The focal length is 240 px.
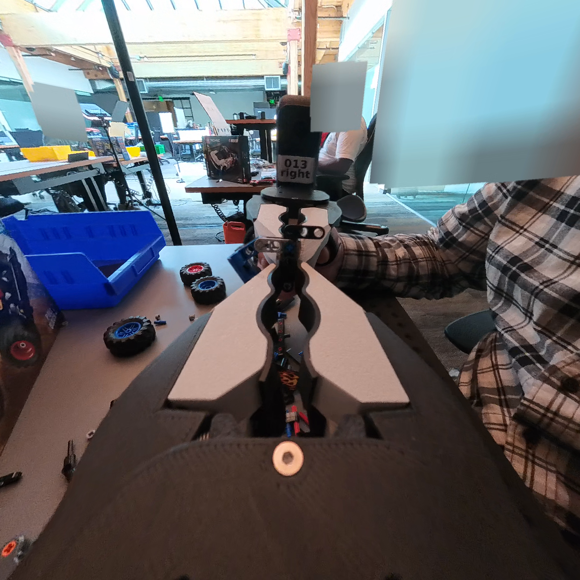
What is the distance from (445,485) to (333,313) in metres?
0.06

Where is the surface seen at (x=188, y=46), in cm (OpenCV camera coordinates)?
(-207.2, -498.3, 499.0)

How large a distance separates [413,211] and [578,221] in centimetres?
342.7

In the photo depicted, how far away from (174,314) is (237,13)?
6.96 metres

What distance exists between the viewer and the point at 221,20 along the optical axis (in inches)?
186.11

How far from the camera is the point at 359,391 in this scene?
66 millimetres

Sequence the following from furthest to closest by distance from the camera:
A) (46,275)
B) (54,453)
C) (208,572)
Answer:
(46,275) → (54,453) → (208,572)

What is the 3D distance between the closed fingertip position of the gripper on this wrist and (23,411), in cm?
32.4

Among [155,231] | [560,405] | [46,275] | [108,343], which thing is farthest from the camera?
[155,231]

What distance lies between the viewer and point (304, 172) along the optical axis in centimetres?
26.4

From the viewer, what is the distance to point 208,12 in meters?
4.63

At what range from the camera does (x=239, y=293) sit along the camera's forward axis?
0.345 ft

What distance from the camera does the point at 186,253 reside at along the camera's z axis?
0.56 metres

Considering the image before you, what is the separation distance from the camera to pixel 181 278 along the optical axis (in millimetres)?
445

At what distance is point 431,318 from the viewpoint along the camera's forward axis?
57.52 inches

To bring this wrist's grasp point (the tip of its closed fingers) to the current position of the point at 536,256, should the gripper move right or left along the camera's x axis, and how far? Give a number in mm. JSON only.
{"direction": "right", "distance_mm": 251}

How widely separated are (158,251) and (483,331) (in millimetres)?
654

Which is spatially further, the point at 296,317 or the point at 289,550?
the point at 296,317

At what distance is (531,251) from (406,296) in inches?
6.36

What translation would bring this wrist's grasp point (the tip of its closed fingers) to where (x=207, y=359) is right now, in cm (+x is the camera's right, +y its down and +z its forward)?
(-2.5, 3.7, -7.7)

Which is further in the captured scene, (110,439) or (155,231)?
(155,231)

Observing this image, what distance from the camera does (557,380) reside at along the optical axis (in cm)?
20.0

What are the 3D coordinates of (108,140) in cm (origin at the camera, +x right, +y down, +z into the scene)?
(-181.5, -149.8, 243.1)

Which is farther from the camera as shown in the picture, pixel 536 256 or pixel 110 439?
pixel 536 256

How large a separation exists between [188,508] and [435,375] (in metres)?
0.07

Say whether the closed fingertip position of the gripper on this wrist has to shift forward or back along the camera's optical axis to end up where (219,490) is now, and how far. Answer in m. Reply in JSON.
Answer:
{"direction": "back", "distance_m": 0.107}

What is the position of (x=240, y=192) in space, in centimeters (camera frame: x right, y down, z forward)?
(-30.9, -60.1, 150.2)
